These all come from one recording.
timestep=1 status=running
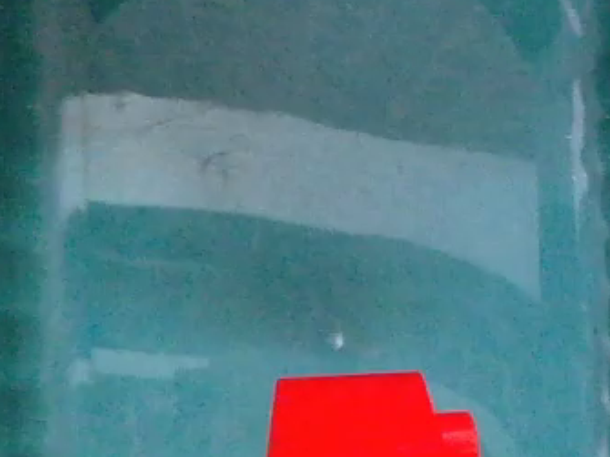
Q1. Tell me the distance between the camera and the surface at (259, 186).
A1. about 17 centimetres

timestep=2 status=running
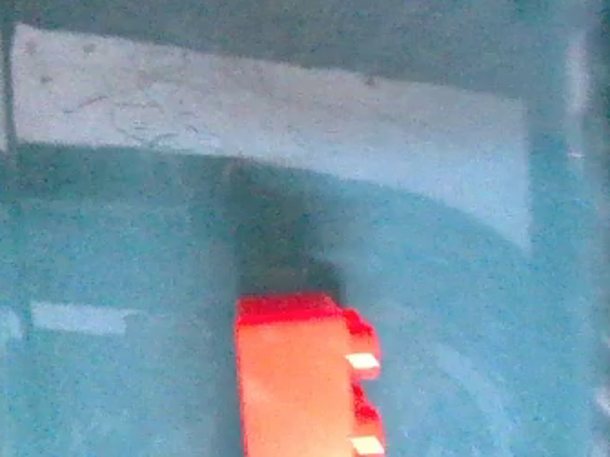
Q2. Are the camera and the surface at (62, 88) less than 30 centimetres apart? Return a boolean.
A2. true

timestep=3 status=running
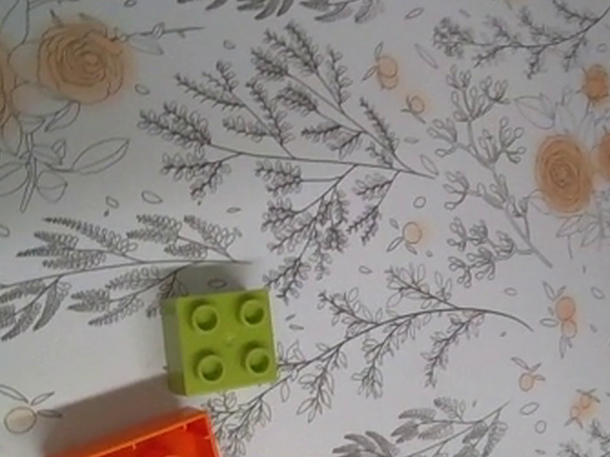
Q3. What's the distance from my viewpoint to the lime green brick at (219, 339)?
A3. about 23 centimetres

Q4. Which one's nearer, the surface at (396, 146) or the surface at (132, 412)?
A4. the surface at (132, 412)

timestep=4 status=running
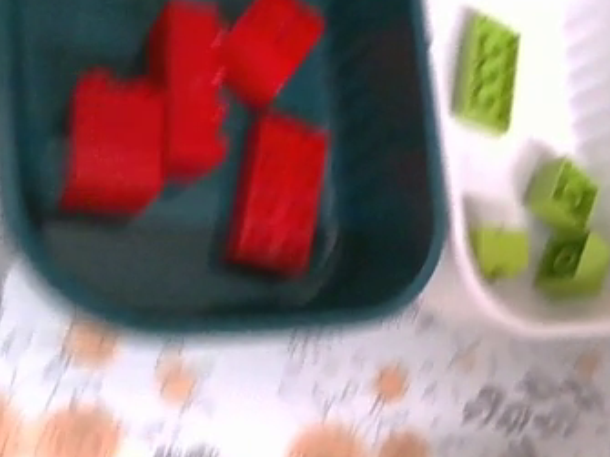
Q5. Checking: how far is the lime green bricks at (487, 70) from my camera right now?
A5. about 39 centimetres

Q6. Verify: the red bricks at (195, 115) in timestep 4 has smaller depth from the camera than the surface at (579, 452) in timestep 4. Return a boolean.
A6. true

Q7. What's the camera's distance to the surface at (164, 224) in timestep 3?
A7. about 25 centimetres

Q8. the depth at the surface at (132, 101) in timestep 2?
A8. about 15 centimetres

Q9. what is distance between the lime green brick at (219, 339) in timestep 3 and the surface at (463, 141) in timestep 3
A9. about 15 centimetres

